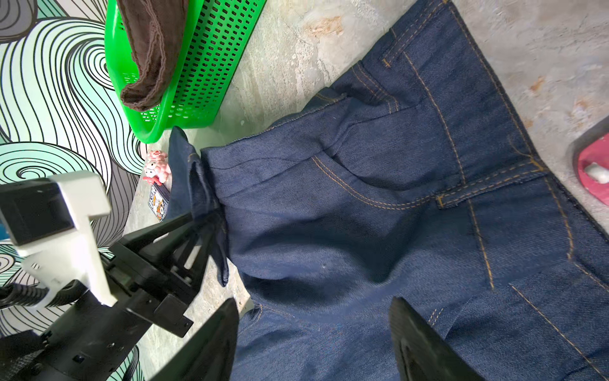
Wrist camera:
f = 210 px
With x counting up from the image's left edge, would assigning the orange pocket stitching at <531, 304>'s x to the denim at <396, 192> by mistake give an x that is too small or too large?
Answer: too large
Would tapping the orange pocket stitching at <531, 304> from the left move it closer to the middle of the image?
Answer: no
